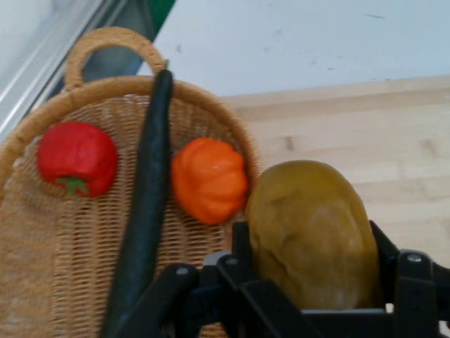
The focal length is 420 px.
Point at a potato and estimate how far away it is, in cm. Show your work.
Location: (309, 233)
Edge pixels: (250, 242), (371, 231)
Size in pixels = sqrt((371 - 250)^2 + (242 - 231)^2) = 121 px
True size: about 4.5 cm
Depth = focal length * true size / size in pixels = 420 * 4.5 / 121 = 15.6 cm
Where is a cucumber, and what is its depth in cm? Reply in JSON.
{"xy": [144, 204], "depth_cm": 37.8}
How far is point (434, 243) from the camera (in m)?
0.413
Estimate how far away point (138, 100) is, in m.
0.468
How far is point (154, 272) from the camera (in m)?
0.367
